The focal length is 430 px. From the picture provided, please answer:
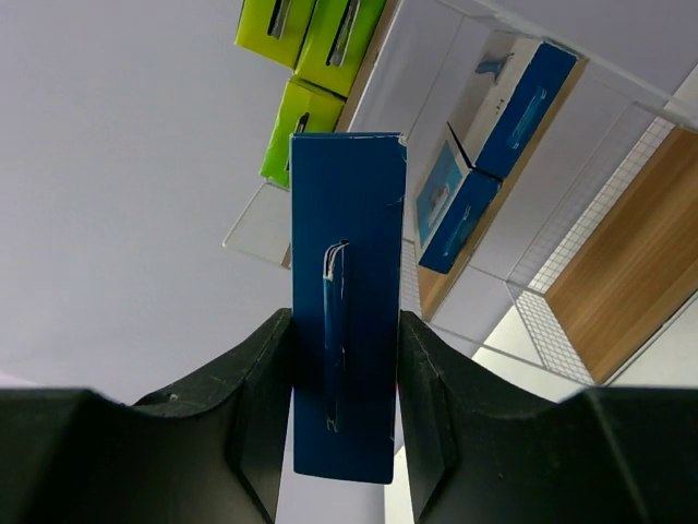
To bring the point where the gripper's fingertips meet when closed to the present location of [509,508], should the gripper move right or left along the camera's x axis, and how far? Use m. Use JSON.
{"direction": "right", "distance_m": 0.022}

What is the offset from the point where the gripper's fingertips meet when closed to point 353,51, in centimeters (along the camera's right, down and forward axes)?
(0.9, -19.3, 20.8)

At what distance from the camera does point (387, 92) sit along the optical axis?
61.4 centimetres

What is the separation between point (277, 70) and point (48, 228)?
0.479 meters

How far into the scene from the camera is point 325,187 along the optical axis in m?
0.122

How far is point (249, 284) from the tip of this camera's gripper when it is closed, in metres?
0.632

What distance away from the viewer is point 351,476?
0.137 meters

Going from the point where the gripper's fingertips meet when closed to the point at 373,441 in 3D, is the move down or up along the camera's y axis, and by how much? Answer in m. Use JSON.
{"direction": "down", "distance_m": 0.038}

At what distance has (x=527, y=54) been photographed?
14.10 inches

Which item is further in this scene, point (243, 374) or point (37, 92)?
point (37, 92)

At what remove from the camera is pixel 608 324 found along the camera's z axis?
531mm

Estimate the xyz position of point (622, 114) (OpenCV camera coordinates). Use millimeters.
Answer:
(362, -192, 558)

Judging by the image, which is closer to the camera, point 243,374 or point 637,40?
point 243,374

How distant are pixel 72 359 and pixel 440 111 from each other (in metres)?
0.847

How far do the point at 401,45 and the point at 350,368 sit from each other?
22.05 inches

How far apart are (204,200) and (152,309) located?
255 millimetres

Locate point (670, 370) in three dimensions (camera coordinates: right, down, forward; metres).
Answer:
(0.337, 0.115, 0.442)

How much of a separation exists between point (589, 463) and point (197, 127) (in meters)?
0.674

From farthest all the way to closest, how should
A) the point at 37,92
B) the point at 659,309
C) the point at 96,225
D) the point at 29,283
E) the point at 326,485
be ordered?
the point at 326,485 > the point at 29,283 > the point at 96,225 > the point at 37,92 > the point at 659,309

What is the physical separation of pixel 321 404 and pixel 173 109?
1.969 feet

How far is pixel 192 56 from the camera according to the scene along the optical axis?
580 mm

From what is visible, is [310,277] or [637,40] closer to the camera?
[310,277]

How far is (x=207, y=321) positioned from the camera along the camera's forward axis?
2.630 ft

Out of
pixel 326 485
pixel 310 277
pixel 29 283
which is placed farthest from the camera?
pixel 326 485

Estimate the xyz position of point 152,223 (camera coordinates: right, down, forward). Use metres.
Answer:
(-0.322, -0.061, 0.707)

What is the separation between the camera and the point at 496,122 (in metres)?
0.373

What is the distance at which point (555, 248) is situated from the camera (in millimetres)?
650
